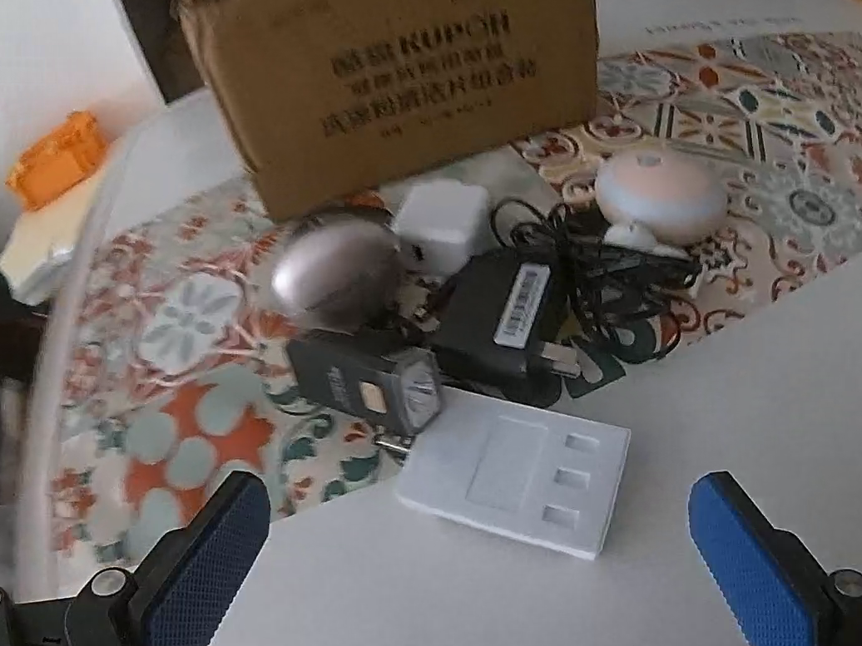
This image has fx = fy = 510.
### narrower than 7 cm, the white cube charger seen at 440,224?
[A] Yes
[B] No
A

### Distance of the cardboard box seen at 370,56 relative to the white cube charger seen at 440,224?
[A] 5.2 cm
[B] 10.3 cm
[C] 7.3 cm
B

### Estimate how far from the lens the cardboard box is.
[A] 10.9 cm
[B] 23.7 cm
B

